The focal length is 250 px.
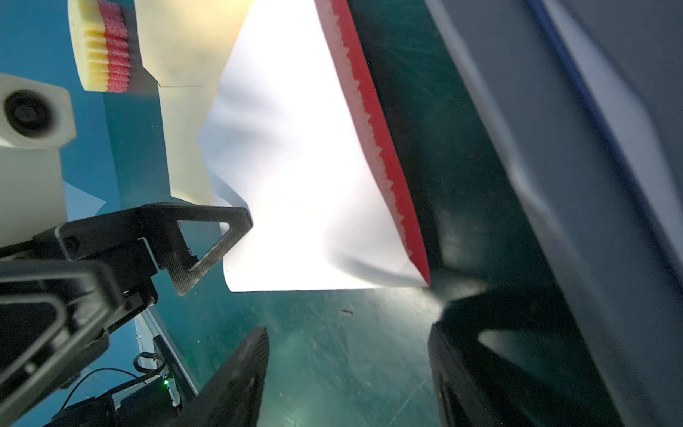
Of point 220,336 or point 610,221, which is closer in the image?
point 610,221

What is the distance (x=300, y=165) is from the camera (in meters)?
0.12

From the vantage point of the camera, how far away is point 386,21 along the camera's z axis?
0.288ft

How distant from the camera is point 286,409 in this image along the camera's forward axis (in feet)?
0.64

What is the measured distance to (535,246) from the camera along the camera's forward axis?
75 mm

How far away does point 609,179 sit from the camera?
60 mm

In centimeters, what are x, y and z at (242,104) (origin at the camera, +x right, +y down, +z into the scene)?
(-5.6, -5.8, 13.9)

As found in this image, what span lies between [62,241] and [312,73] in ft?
0.49

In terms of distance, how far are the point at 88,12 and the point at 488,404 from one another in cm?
44.6

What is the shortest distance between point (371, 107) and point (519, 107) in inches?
1.83

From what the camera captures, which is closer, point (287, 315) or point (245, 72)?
point (245, 72)

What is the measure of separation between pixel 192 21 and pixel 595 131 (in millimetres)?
210

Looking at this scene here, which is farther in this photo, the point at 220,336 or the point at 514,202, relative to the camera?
the point at 220,336

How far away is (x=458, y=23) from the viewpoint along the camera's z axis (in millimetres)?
73

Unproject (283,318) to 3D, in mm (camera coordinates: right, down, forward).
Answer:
(-39, 65, 172)

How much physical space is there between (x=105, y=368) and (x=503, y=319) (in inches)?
31.63

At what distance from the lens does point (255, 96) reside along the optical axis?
0.13 metres

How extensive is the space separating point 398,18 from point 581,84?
0.06 meters

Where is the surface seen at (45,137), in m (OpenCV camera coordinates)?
(-0.146, -0.035, 0.121)

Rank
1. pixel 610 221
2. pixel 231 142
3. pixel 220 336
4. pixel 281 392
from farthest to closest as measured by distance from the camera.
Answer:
1. pixel 220 336
2. pixel 281 392
3. pixel 231 142
4. pixel 610 221

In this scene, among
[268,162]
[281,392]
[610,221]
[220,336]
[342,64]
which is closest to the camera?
[610,221]

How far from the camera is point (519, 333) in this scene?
0.08 meters

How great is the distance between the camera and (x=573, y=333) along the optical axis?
7.3 centimetres
